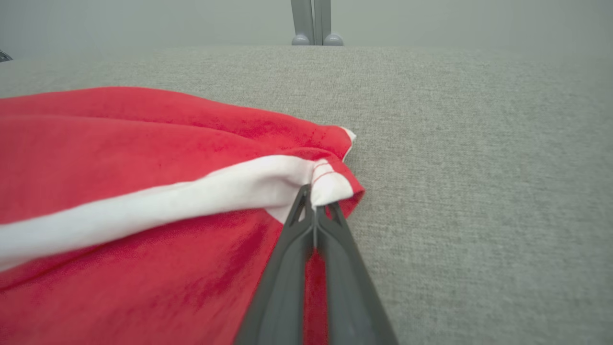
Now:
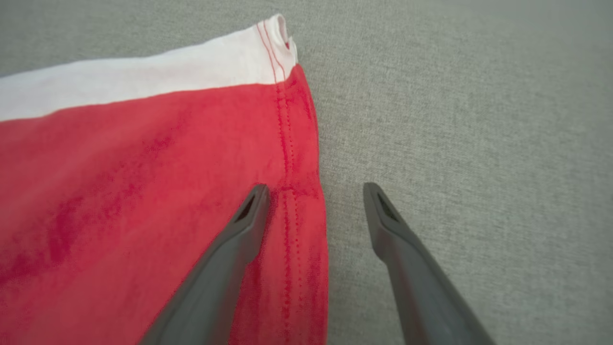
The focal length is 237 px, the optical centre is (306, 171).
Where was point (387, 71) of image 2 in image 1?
[430, 91]
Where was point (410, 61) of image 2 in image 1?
[448, 82]
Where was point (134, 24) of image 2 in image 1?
[202, 83]
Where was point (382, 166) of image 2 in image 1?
[456, 164]
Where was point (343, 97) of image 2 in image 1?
[398, 114]
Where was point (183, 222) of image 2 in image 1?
[274, 232]
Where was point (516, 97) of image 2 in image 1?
[555, 98]
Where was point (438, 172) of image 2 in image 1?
[513, 164]
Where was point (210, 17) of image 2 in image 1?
[266, 72]
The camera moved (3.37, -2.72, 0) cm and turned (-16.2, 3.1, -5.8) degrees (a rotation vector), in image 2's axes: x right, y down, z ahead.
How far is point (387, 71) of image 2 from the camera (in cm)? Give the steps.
In image 1: (430, 91)
Lens distortion: small
Corrected for the turn = (430, 91) rotated by (16.2, -3.1, 5.8) degrees = (442, 25)
Parallax in x = 442 - 387 = 55 px
Pixels from centre = 442 - 306 = 136 px
Depth = (focal length × move right - pixels from centre × move ahead) / parallax = (237 × 3.37 - 136 × 0) / 55 = (798.69 - 0) / 55 = 798.69 / 55 = 14.5 cm
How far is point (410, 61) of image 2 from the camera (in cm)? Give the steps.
In image 1: (448, 82)
Lens distortion: small
Corrected for the turn = (448, 82) rotated by (16.2, -3.1, 5.8) degrees = (464, 16)
Parallax in x = 464 - 410 = 54 px
Pixels from centre = 464 - 306 = 158 px
Depth = (focal length × move right - pixels from centre × move ahead) / parallax = (237 × 3.37 - 158 × 0) / 54 = (798.69 - 0) / 54 = 798.69 / 54 = 14.8 cm
